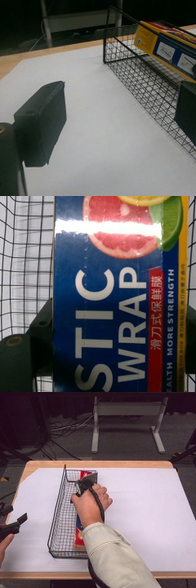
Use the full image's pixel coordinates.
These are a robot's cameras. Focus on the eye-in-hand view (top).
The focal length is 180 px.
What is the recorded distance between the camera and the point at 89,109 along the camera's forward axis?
28.6 centimetres

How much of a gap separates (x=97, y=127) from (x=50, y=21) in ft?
5.353

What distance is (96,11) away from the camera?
5.604 ft

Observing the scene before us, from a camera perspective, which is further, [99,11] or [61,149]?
[99,11]

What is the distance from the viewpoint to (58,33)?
2.058 meters

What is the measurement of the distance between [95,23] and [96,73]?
1.559 metres

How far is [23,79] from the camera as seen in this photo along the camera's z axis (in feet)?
1.151

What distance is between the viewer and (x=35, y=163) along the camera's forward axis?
0.258ft

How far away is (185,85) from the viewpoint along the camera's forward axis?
0.097 meters

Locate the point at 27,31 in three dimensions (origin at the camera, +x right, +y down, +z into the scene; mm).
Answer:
(-737, -698, 1906)

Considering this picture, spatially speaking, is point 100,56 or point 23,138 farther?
point 100,56

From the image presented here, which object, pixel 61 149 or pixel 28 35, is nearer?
pixel 61 149

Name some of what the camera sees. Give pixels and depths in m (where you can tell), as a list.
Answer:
- basket (149,86)
- box (181,57): 0.274 m

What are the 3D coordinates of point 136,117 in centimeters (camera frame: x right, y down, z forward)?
(5.9, 3.1, 27.2)

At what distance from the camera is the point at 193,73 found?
25.8 cm

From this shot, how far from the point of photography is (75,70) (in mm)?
379

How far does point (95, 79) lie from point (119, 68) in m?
0.069

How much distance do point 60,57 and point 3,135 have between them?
0.376 metres
